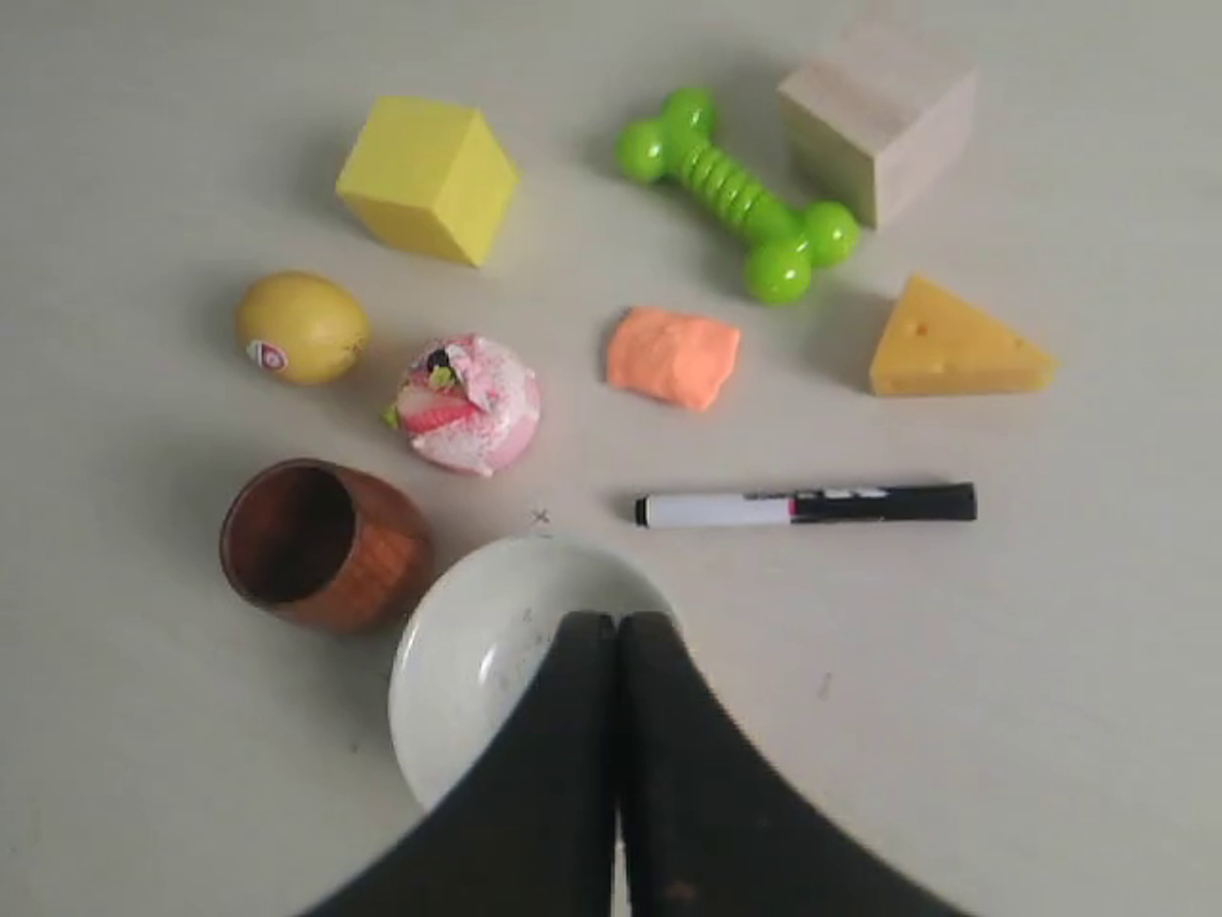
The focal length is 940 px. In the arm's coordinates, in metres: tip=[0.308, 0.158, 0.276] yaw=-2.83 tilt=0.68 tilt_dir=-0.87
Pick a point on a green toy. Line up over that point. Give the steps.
Green toy: at (791, 239)
Going straight down, the gripper lands at: (805, 683)
Error right in the picture ≈ 0.003 m
Error up in the picture ≈ 0.200 m
Picture right, in the arm's axes = (cos(yaw), sin(yaw)) = (cos(-2.83), sin(-2.83)) = (-0.952, -0.307)
Picture up, in the arm's axes = (-sin(yaw), cos(yaw)) = (0.307, -0.952)
Move = error right × picture right + error up × picture up = 0.003 × (-0.952, -0.307) + 0.200 × (0.307, -0.952) = (0.059, -0.191) m
New position = tip + move = (0.308, 0.158) + (0.059, -0.191) = (0.367, -0.033) m
Distance to move = √(0.059² + (-0.191)²) = 0.200 m
Lined up already (within 0.02 m)? 0.200 ≥ 0.02, so no
